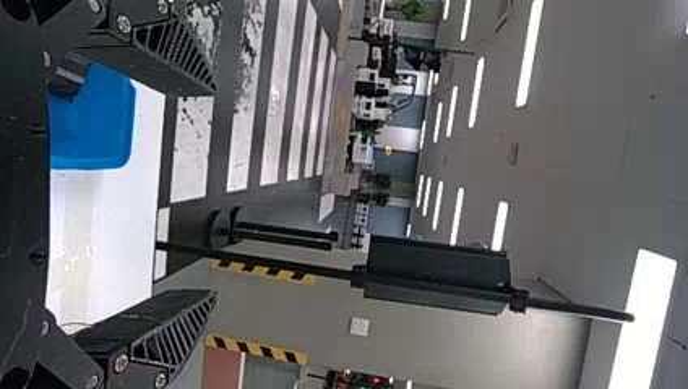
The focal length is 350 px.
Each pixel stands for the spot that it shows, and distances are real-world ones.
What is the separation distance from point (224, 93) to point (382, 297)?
5.734ft

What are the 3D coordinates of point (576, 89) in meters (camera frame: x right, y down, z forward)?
(1.972, -0.879, 2.954)

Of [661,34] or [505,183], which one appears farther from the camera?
[505,183]

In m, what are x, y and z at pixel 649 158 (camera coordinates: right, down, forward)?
(1.771, -0.205, 2.016)

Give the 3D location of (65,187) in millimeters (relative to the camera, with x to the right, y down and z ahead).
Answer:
(-397, -9, 496)

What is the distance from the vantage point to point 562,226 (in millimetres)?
2907

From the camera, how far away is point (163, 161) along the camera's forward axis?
189.8 centimetres

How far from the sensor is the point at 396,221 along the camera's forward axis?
1313.7 centimetres

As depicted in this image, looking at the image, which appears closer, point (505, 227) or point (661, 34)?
point (661, 34)

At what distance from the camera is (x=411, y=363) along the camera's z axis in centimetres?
250.4

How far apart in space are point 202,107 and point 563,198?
2.909 meters

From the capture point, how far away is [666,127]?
1.928m

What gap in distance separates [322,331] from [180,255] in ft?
3.685

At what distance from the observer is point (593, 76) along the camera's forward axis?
2.737 meters

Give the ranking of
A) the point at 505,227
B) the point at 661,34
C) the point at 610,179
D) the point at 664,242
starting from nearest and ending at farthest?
1. the point at 664,242
2. the point at 661,34
3. the point at 610,179
4. the point at 505,227

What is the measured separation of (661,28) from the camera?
81.83 inches

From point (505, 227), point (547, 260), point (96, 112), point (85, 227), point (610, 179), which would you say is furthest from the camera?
point (505, 227)

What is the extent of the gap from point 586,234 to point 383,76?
8.070m

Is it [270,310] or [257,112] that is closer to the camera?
[270,310]

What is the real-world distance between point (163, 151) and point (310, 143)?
11.663 ft

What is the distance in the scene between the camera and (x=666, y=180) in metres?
1.878

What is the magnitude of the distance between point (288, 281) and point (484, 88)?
16.775ft

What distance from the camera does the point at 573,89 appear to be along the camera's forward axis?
9.892 feet
